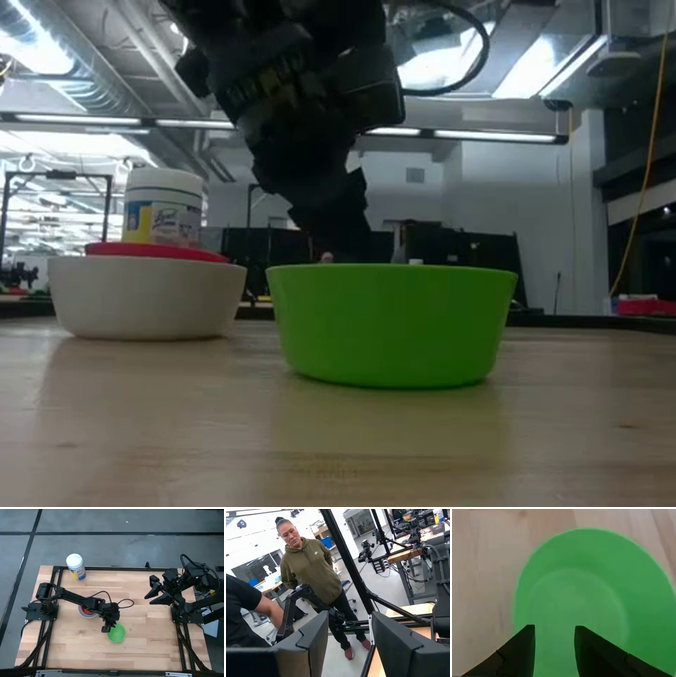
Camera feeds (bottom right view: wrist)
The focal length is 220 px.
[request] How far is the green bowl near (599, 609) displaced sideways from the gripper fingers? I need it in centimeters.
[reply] right 5
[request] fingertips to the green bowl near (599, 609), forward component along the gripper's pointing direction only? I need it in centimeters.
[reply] 8
